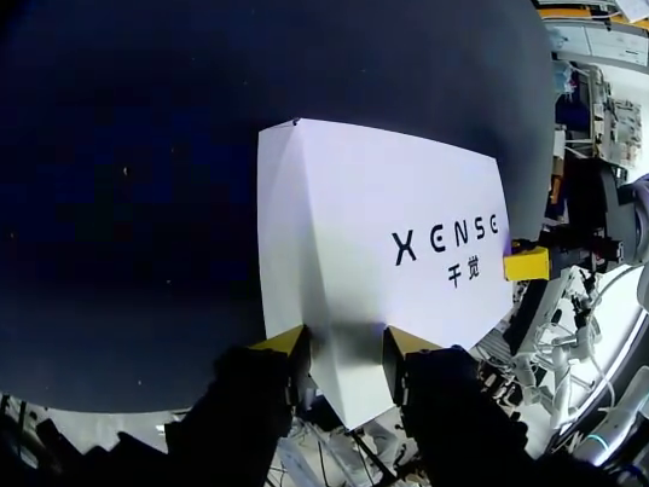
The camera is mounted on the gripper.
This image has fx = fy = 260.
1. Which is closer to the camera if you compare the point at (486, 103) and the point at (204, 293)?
Pretty sure it's the point at (204, 293).
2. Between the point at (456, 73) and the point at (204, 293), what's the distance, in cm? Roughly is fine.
The distance is about 28 centimetres.
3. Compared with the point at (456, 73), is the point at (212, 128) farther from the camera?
No
